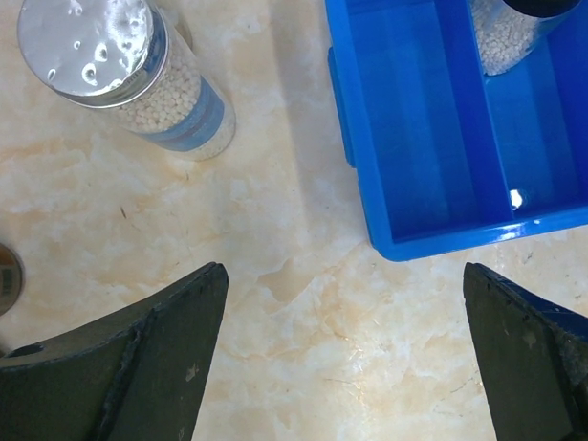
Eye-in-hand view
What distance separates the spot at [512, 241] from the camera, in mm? 304mm
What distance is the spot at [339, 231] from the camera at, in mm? 317mm
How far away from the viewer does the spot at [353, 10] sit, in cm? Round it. 31cm
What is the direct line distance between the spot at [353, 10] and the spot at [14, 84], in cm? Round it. 27cm
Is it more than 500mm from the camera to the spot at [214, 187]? No
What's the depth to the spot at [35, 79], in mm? 344mm
